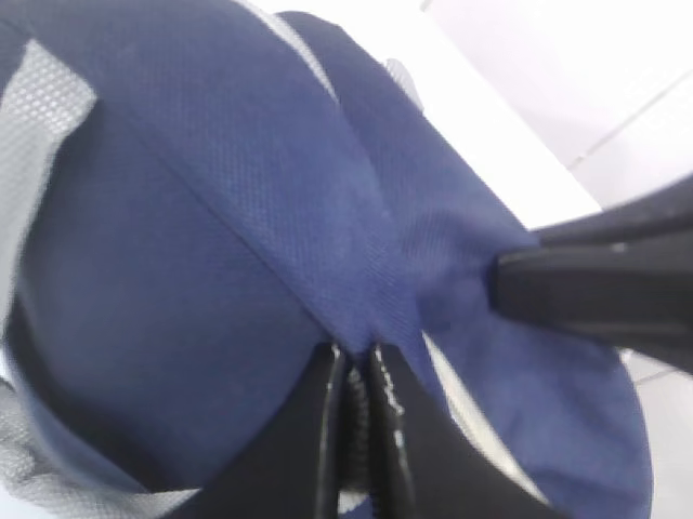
For the point at <481, 120> versus the point at <407, 478>, closer to the camera is the point at <407, 478>.
As the crow flies, the point at <210, 487> to the point at <384, 384> is 4cm.
The point at <384, 384> sits 10cm from the camera.
Of the point at <277, 464> and the point at <449, 25>, the one sitting further away is the point at <449, 25>.
Along the camera's viewing axis, the point at <407, 454> is 8cm out.
Relative to the camera, the point at <210, 487> sits at a depth of 7cm.
